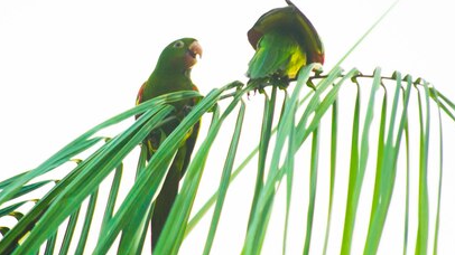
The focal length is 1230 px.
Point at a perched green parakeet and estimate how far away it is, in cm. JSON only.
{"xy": [161, 85], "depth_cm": 178.3}
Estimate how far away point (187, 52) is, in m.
1.87
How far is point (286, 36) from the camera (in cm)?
157.1
